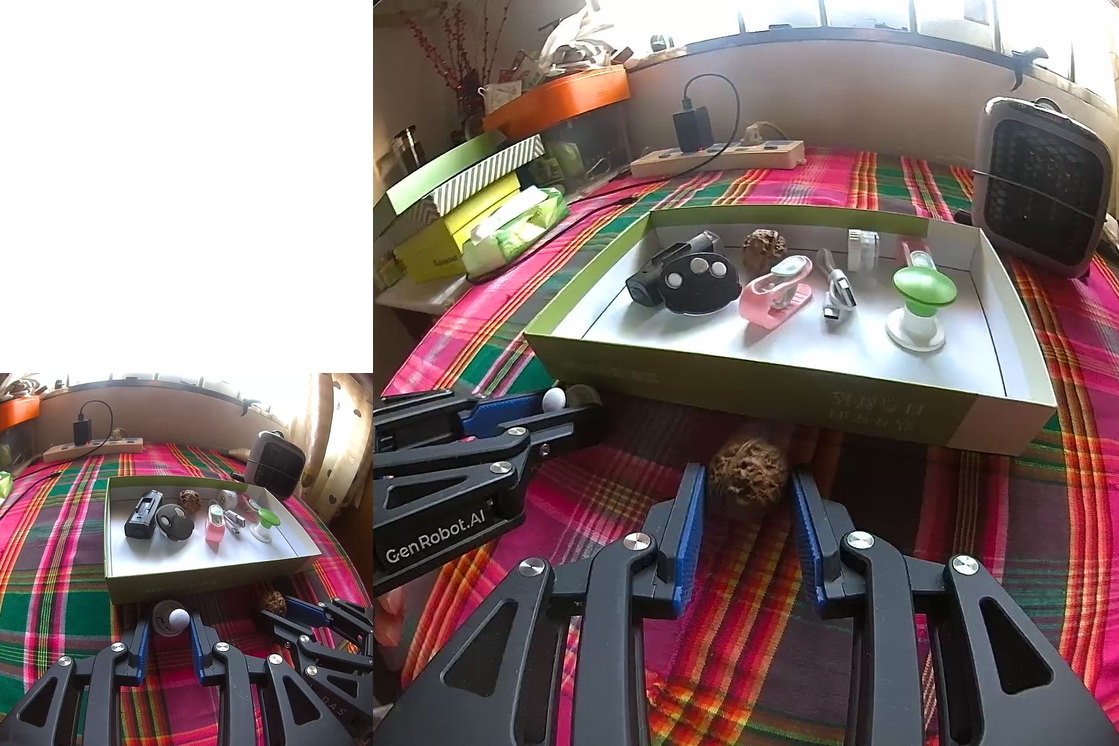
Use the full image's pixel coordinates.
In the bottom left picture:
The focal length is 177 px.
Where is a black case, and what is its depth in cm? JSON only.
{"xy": [141, 515], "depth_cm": 16.5}
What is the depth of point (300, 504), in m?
0.346
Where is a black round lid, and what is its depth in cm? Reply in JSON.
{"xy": [175, 522], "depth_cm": 16.9}
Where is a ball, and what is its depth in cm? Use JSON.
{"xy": [170, 618], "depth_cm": 10.0}
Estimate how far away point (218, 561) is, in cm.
17.1
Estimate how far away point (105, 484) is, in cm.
23.5
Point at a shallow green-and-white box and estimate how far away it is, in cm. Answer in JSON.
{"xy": [165, 585], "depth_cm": 12.0}
